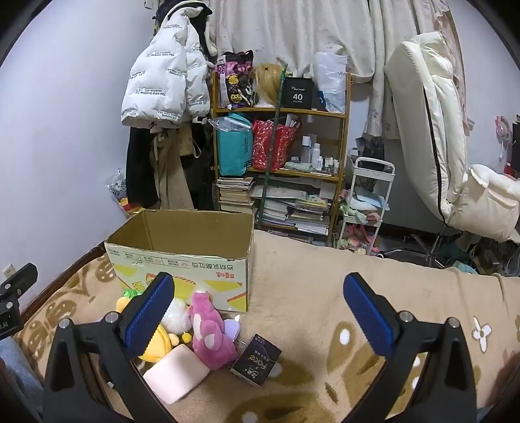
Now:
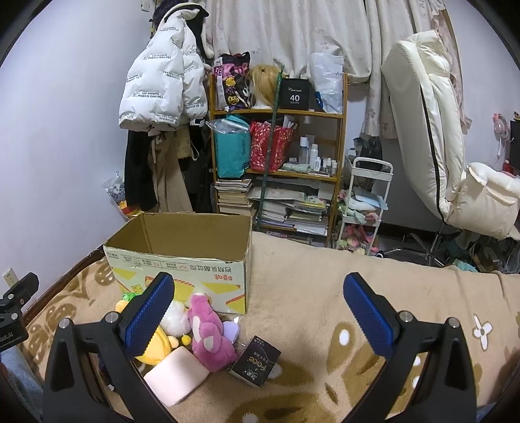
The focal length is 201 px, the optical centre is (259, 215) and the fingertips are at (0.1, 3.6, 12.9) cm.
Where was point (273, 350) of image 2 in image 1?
[273, 349]
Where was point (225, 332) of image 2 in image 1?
[226, 330]
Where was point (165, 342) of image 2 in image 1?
[166, 340]
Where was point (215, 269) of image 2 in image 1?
[217, 267]
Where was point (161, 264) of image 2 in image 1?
[162, 261]
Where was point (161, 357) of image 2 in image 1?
[161, 354]
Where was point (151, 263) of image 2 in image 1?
[153, 260]
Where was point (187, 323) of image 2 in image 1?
[188, 320]
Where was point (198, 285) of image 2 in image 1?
[199, 282]
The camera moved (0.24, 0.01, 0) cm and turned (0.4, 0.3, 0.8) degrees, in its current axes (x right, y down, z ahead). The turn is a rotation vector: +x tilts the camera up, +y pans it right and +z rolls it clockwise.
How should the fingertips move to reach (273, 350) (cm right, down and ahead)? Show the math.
Same point in image 1: (273, 349)
Lens distortion: too large to triangulate
Depth ≈ 23.1 cm
Right of the camera ≈ 1.9 cm
Down from the camera ≈ 18.5 cm
Offset = (right, down, depth) - fingertips = (1.9, 18.5, 23.1) - (0.1, 3.6, 12.9) = (1.8, 14.9, 10.2) cm
If I closed now, would that point be between the fingertips? no
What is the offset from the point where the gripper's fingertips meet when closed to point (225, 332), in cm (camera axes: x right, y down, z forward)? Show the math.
Same point in image 1: (226, 330)
Lens distortion: too large to triangulate
Depth ≈ 25.9 cm
Right of the camera ≈ -5.1 cm
Down from the camera ≈ 17.2 cm
Offset = (right, down, depth) - fingertips = (-5.1, 17.2, 25.9) - (0.1, 3.6, 12.9) = (-5.2, 13.6, 13.0) cm
If I closed now, would that point be between the fingertips? no
